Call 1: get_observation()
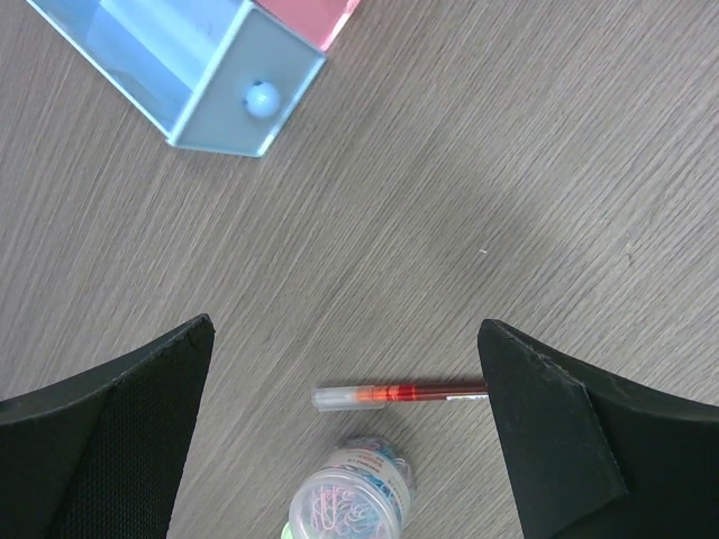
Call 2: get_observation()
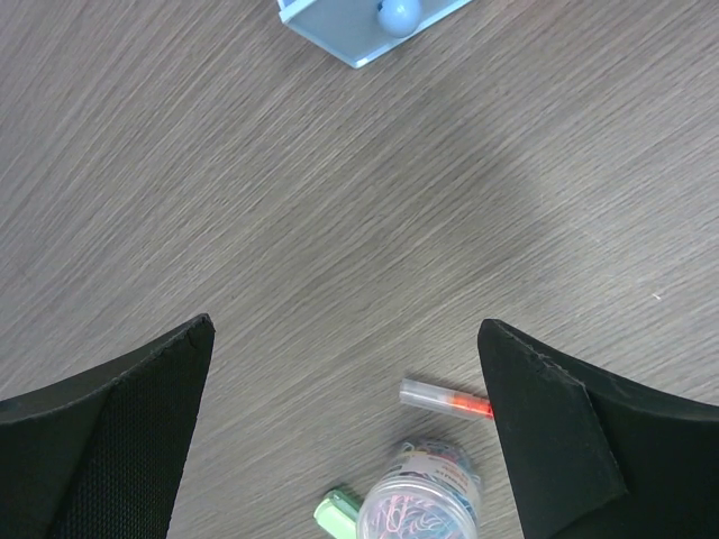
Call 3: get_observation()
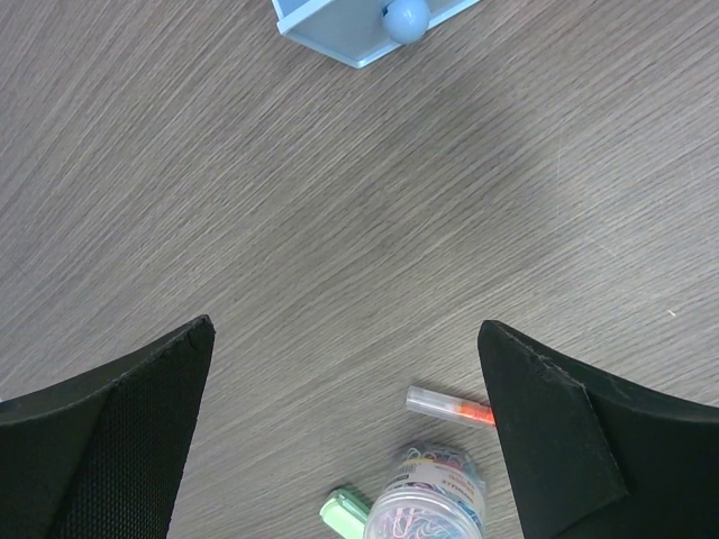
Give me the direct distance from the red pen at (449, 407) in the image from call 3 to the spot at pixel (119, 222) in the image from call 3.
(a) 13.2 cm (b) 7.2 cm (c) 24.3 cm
c
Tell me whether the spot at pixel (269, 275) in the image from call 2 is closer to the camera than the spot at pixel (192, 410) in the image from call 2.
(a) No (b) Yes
a
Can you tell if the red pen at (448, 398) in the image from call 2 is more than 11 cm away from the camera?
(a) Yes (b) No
a
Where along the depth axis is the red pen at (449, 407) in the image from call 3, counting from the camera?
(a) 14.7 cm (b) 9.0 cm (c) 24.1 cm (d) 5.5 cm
c
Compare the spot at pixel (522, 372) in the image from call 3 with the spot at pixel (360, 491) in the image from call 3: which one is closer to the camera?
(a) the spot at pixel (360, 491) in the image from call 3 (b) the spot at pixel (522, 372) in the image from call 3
b
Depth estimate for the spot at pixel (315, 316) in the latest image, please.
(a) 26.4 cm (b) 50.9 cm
a
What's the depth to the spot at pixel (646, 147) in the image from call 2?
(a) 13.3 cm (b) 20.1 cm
b
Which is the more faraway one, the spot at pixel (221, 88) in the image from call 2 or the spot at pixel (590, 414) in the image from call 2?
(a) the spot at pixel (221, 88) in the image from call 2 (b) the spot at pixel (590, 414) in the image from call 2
a
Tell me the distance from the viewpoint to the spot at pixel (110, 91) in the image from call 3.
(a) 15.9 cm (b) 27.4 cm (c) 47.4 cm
b
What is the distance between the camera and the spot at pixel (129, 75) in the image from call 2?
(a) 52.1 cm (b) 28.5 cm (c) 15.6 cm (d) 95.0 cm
b
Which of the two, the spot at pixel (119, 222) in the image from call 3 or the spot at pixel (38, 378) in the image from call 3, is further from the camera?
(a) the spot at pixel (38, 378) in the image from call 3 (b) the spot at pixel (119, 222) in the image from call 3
a
